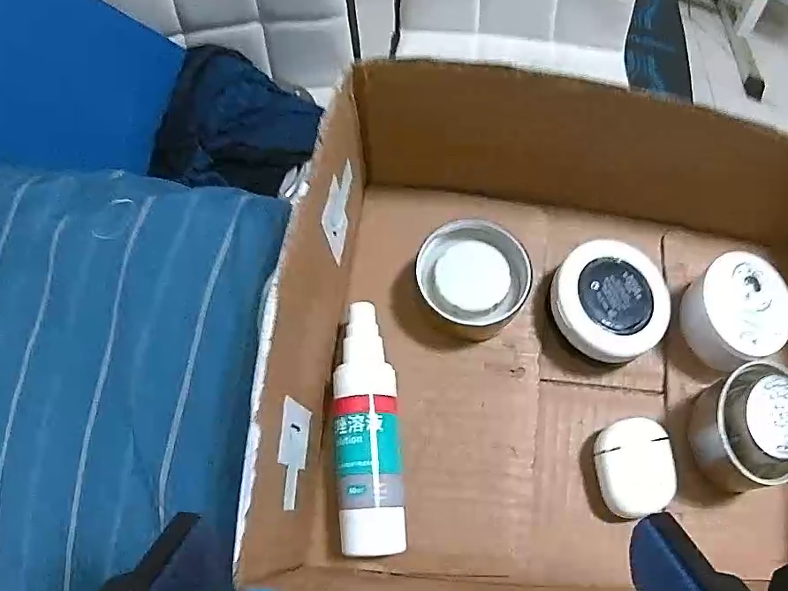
Which 3D move takes the spray bottle at pixel (365, 382) to the cardboard box at pixel (517, 545), stated as camera left/right, up/down and forward/back distances? (Unit: mm) right 81; down 90; forward 6
Is the spray bottle at pixel (365, 382) narrow enough relative to a 70 mm gripper opening? Return a boolean. true
